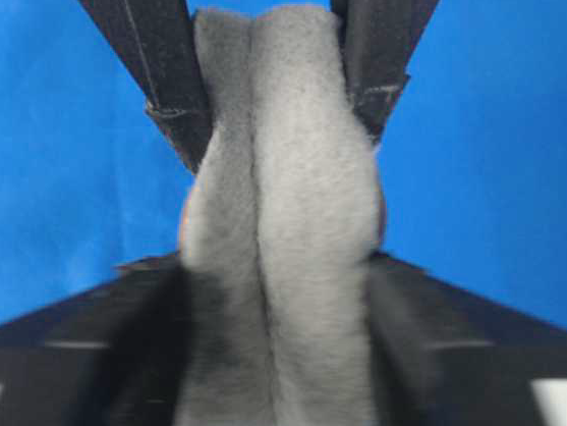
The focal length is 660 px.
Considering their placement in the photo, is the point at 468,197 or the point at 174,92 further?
the point at 468,197

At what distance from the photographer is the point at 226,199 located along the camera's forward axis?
0.146 m

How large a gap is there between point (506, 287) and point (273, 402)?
0.170 meters

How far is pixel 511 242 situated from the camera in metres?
0.298

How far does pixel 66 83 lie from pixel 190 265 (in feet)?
0.776

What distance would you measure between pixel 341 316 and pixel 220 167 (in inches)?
1.67

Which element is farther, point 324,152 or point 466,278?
point 466,278

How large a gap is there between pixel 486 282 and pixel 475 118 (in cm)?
8.1

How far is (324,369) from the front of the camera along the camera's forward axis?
0.483ft

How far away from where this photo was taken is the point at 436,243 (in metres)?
0.301

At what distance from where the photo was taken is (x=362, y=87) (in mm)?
146

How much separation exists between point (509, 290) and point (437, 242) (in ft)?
0.124

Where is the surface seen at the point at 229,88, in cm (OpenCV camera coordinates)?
(-1.2, -2.9, 15.4)

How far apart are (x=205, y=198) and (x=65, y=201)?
20.1cm

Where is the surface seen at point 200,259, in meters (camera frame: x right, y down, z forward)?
(-0.018, 0.010, 0.145)

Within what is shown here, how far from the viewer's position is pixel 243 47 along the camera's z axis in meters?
0.156

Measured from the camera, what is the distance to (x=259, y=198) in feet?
0.489

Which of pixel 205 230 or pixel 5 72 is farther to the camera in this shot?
pixel 5 72

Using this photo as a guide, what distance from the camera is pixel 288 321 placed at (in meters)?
0.147

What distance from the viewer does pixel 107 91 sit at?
0.344m

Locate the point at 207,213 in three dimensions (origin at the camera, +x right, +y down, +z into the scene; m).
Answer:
(-0.017, 0.000, 0.145)
